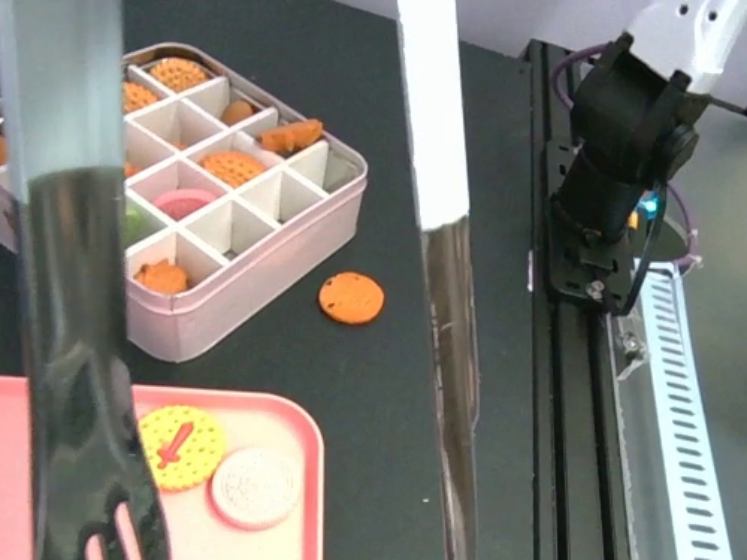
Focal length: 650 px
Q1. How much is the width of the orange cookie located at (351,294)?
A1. about 1.6 inches

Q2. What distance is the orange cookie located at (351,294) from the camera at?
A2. about 17.0 inches

